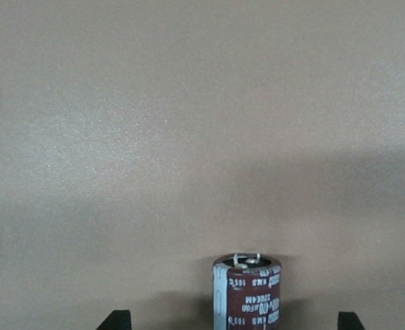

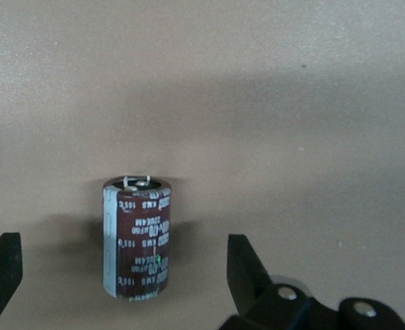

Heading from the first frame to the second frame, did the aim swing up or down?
Down
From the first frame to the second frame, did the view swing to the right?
Yes
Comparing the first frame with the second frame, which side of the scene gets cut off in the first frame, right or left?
Right
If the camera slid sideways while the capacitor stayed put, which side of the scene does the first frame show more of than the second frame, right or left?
Left
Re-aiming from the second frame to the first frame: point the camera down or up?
Up
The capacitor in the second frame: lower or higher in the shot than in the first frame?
Higher
